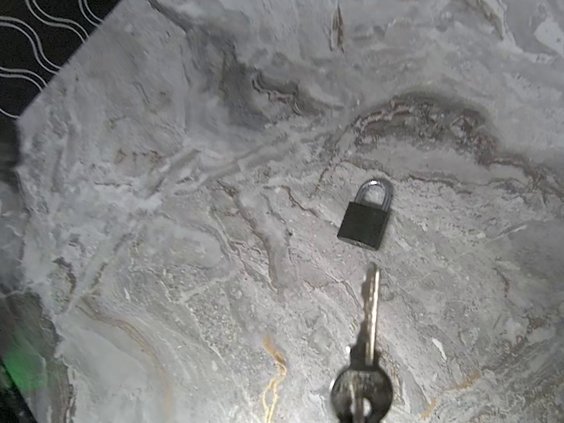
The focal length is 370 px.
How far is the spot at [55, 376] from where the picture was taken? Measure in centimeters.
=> 34.9 centimetres
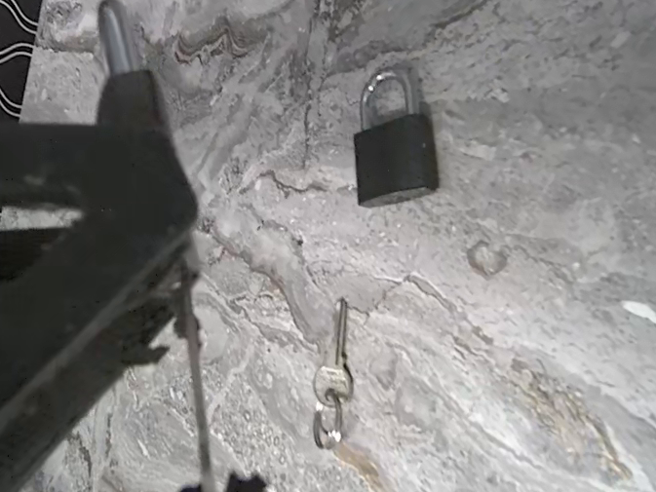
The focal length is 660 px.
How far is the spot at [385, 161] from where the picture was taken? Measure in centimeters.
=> 25.7 centimetres
